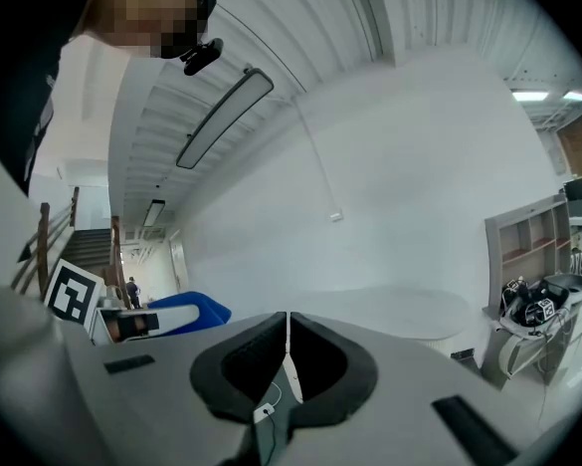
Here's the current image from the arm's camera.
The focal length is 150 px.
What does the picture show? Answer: A fisheye view of a white-walled room with a corrugated ceiling, a staircase on the left, shelves on the right, and a dark gripper over a pale surface.
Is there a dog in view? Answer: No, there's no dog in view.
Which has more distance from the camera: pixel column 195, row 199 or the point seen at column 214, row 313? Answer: Pixel column 195, row 199
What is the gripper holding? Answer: The gripper doesn't appear to be holding anything, though a white cable or device is visible between its jaws.
